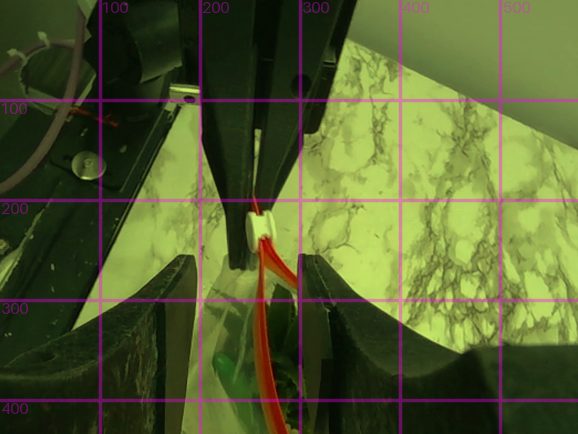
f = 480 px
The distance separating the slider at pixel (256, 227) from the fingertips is 4.5cm.
